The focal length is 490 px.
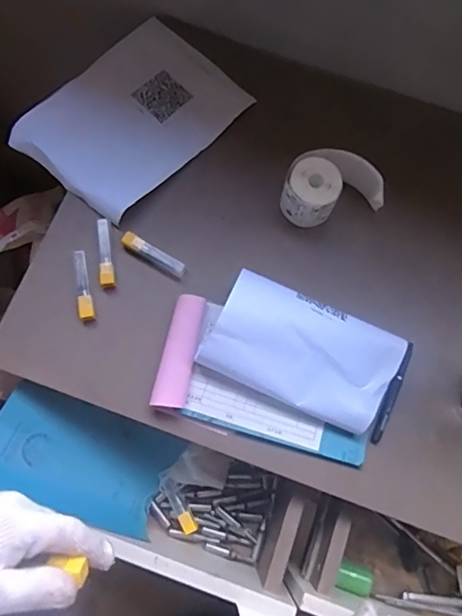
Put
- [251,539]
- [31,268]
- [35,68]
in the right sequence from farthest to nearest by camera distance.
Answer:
1. [35,68]
2. [251,539]
3. [31,268]

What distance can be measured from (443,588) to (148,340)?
520 mm

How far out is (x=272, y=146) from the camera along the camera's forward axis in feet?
2.229

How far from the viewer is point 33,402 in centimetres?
61.2

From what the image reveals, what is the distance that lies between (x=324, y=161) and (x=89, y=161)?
302 millimetres

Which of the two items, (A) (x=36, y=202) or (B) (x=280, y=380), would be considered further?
(A) (x=36, y=202)

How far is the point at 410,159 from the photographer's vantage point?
679 mm

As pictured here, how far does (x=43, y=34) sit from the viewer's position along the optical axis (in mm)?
1392

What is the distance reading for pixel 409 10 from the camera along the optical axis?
62.9cm

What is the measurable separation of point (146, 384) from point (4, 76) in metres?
1.257

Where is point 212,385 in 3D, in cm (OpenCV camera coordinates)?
(-2.2, 9.1, 58.2)

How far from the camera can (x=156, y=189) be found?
646 mm

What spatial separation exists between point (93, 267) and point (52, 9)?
1.073 m

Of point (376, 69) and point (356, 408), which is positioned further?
point (376, 69)

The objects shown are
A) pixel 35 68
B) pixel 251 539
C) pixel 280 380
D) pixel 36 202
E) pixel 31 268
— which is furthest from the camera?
pixel 35 68

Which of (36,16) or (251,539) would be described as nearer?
(251,539)

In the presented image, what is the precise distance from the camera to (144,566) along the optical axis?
21.89 inches

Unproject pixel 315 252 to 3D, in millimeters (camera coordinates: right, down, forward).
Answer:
(112, -74, 656)

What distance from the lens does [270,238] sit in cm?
65.5

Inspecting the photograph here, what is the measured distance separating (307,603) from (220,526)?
160 millimetres

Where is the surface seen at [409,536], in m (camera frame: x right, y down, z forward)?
(0.253, 0.324, 0.699)

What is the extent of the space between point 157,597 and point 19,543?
3.116 ft

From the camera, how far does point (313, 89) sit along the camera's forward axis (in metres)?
0.680
